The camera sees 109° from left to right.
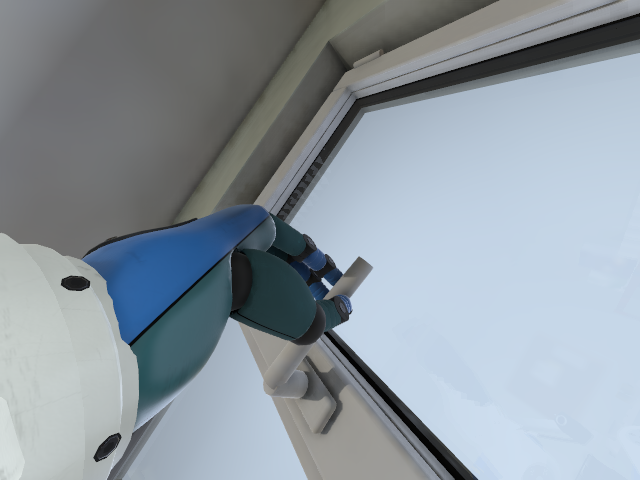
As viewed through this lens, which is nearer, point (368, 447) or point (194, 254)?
point (194, 254)

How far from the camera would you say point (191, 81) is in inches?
29.19

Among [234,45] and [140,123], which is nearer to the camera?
[140,123]

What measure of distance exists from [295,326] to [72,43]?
3.185 ft

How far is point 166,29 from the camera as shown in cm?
67.6

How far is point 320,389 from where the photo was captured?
18.7 cm

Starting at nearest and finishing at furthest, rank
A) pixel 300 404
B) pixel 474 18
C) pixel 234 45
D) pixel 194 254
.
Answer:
pixel 194 254
pixel 300 404
pixel 474 18
pixel 234 45

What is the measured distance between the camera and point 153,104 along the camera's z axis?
0.708 meters

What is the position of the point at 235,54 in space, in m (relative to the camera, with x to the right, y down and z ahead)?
(-0.291, -0.638, 0.784)

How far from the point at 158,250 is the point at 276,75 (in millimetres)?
987

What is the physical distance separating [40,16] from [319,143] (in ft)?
2.476

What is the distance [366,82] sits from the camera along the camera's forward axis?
0.468 metres

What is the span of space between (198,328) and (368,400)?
0.551ft

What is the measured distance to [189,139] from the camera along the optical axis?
78.3 centimetres

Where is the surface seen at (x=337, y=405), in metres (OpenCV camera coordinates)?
(0.014, 0.132, 0.181)

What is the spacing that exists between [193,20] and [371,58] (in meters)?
0.621

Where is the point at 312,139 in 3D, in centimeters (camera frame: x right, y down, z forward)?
(-1.6, -22.0, 49.8)

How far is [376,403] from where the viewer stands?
18.3cm

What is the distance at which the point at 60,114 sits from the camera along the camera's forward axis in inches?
24.20

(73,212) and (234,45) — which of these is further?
(234,45)

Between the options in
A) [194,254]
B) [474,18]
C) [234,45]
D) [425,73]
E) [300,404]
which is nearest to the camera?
[194,254]

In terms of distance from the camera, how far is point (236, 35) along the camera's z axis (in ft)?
2.526

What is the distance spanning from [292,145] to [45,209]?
2.405 feet
